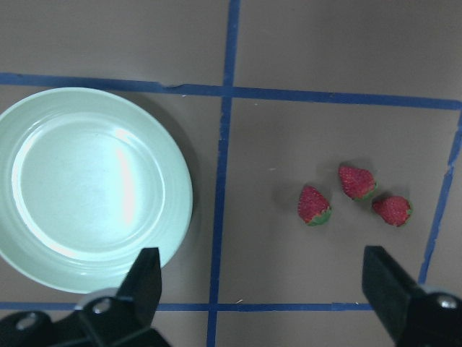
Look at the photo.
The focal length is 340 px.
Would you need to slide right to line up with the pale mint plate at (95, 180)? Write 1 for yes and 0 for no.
0
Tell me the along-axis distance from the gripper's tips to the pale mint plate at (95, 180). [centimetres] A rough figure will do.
16 cm
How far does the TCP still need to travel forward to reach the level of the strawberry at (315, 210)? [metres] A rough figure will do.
0.16 m
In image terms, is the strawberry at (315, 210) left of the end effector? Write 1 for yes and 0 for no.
0
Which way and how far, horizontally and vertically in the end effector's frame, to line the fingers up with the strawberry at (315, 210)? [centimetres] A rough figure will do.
6 cm right, then 3 cm down
